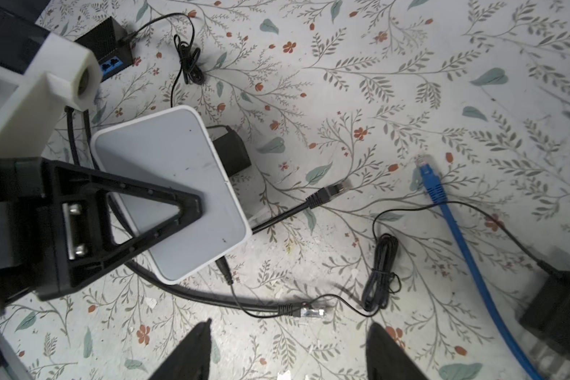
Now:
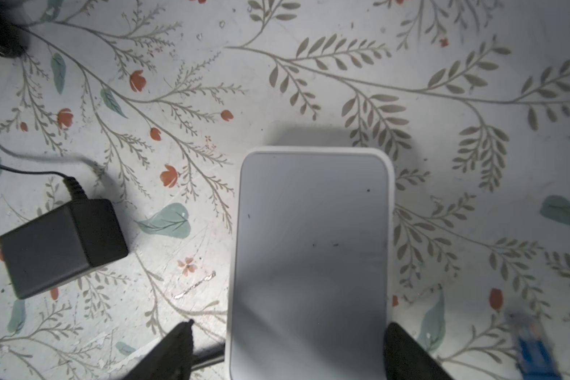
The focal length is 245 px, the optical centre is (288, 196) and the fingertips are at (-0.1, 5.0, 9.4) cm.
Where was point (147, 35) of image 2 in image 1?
[264, 68]
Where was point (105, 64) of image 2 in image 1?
[243, 82]
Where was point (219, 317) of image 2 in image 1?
[301, 190]
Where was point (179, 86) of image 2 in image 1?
[279, 86]
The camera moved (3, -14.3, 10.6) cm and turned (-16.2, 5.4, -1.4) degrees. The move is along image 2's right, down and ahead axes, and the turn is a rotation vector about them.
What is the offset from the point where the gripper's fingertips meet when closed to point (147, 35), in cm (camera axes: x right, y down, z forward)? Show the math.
Same point in image 1: (264, 68)
Lens distortion: small
Without the rotation = (264, 68) rotated by (16.2, -5.4, 1.4) degrees = (237, -43)
Parallax in x = 237 - 147 = 90 px
Pixels from centre = 237 - 288 = -51 px
Depth = (focal length * move right - pixels from centre * move ahead) / parallax = (245 * 3 - (-51) * 10.6) / 90 = (735 - (-540.6)) / 90 = 1275.6 / 90 = 14.2 cm
Right of the camera ≈ -8.2 cm
Down from the camera ≈ -8.8 cm
Offset = (right, down, depth) - fingertips = (-8.2, -8.8, 14.2) - (-0.1, 5.0, 9.4) = (-8.1, -13.8, 4.8) cm
Between the fingers? no
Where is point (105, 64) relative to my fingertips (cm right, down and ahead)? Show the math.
Same point in image 1: (243, 82)
Lens distortion: small
Without the rotation = (243, 82) rotated by (16.2, -5.4, 1.4) degrees = (211, -25)
Parallax in x = 211 - 105 = 106 px
Pixels from centre = 211 - 288 = -77 px
Depth = (focal length * move right - pixels from centre * move ahead) / parallax = (245 * 3 - (-77) * 10.6) / 106 = (735 - (-816.2)) / 106 = 1551.2 / 106 = 14.6 cm
Right of the camera ≈ -10.9 cm
Down from the camera ≈ -7.4 cm
Offset = (right, down, depth) - fingertips = (-10.9, -7.4, 14.6) - (-0.1, 5.0, 9.4) = (-10.8, -12.4, 5.2) cm
Between the fingers? no
